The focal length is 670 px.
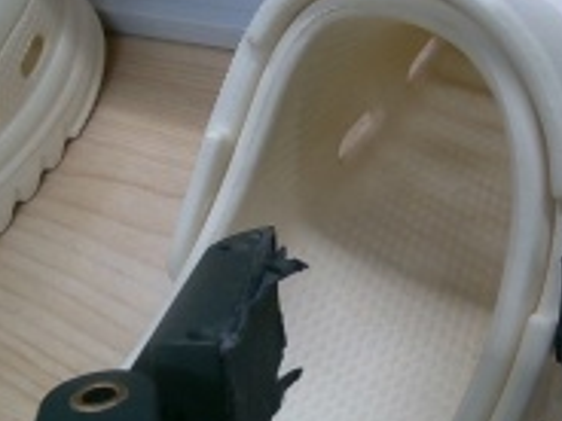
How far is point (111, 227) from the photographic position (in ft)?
0.811

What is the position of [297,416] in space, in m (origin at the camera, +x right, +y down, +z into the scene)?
(0.005, 0.054, 0.173)

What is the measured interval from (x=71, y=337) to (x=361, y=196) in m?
0.113

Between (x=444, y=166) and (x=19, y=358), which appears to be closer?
(x=444, y=166)

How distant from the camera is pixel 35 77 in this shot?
26.1 cm

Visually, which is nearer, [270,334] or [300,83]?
[270,334]

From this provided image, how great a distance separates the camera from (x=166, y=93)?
0.277 m

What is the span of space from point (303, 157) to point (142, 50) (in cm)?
16.1

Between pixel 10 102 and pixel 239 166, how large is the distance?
0.143m

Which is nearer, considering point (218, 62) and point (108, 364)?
point (108, 364)

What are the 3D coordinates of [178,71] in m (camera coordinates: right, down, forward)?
(-0.041, -0.056, 0.282)

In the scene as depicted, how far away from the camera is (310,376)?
0.174 m

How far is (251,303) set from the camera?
0.081m

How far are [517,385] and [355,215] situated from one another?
0.253 feet

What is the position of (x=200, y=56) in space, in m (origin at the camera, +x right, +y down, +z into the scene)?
(-0.032, -0.063, 0.283)

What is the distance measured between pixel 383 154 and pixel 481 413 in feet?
0.263

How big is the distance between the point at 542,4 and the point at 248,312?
6.8 centimetres

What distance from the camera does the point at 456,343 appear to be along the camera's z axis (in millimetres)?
166

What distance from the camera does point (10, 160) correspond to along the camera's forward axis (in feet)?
0.842

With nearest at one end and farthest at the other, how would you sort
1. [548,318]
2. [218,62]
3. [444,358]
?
1. [548,318]
2. [444,358]
3. [218,62]

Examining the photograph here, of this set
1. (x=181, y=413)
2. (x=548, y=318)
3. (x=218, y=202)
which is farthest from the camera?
(x=218, y=202)

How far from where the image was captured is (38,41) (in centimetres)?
26.1

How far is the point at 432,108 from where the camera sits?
173 millimetres
